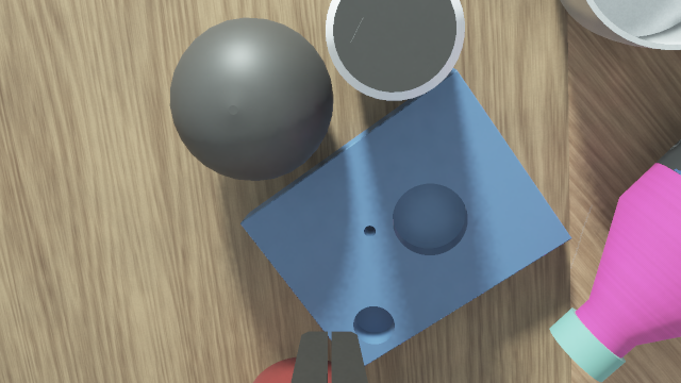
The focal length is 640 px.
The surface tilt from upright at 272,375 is 2 deg.
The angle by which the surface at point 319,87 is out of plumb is 24 deg.
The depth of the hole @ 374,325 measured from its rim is 1.2 centimetres.
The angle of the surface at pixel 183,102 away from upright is 50 deg.
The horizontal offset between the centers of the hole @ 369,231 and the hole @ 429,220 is 2.7 centimetres.
